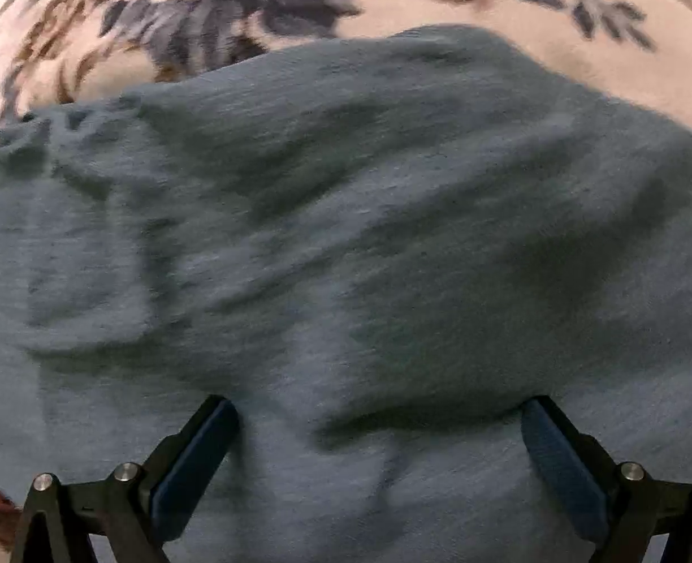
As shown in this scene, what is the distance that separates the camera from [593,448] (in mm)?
61

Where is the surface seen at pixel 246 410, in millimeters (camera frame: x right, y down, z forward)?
(-32, 40, 99)

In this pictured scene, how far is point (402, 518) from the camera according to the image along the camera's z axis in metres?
0.084

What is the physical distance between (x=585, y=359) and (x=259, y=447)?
10.4 cm

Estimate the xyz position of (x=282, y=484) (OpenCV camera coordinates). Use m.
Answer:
(-0.021, 0.062, 0.091)

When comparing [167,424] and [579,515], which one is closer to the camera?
[579,515]

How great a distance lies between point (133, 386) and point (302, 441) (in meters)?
0.063

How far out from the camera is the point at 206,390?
0.100m

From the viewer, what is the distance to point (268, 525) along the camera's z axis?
0.087 m

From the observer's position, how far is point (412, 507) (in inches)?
3.33

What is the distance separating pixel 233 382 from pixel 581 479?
0.100 meters

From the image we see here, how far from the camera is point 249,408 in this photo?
0.099 metres

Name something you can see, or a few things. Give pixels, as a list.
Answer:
- pants [376,250]
- floral bedspread [572,25]

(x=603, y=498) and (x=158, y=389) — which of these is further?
(x=158, y=389)

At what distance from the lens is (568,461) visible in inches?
2.51

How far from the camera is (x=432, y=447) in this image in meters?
0.091

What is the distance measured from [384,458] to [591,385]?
6.8cm
